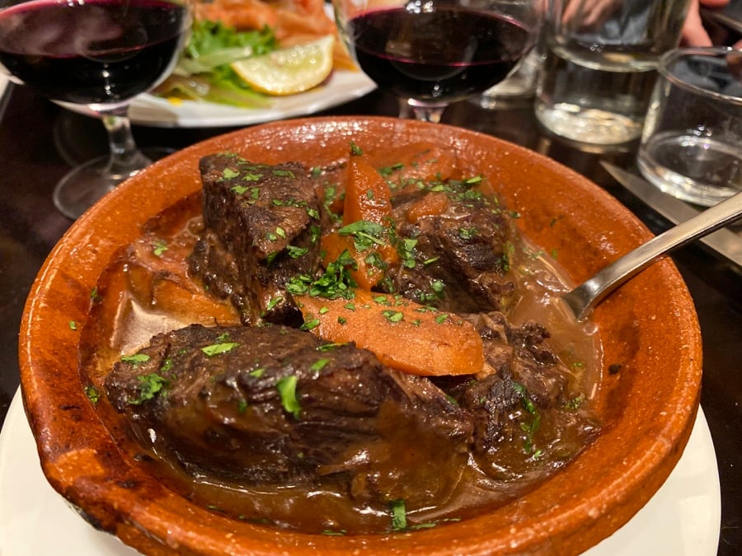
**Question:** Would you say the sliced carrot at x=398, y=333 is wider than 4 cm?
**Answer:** No

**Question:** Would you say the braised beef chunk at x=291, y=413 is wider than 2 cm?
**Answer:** Yes

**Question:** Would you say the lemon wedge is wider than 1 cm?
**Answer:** Yes

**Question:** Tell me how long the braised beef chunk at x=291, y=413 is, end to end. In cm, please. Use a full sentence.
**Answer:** Along its longest axis, the braised beef chunk at x=291, y=413 measures 10.7 cm.

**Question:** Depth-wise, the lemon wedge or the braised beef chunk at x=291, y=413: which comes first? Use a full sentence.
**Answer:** Of the lemon wedge and the braised beef chunk at x=291, y=413, the camera is closer to the braised beef chunk.

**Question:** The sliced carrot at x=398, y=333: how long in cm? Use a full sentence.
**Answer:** The estimated length of the sliced carrot at x=398, y=333 is 6.2 cm.

